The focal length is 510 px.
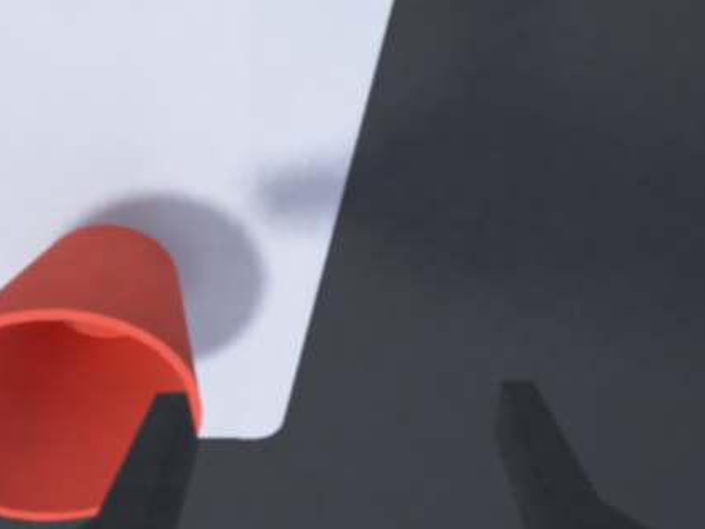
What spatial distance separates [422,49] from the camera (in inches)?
8.15

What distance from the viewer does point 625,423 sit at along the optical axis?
0.367 m

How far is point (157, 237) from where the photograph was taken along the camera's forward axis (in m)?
0.219

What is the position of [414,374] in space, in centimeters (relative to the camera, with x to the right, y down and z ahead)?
(3.4, 6.1, 29.7)

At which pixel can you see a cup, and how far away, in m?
(52,379), 0.205 m

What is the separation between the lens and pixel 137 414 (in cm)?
20.1

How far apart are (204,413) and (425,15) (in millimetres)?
219

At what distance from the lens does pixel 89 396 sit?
0.208m

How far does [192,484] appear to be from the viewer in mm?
299

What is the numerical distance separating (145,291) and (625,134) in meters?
0.232

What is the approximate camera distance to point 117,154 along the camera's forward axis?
0.197m

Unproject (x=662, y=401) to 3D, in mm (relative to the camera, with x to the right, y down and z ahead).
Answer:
(211, 91, 365)

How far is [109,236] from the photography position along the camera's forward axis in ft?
0.649

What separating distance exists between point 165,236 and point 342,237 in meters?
0.079
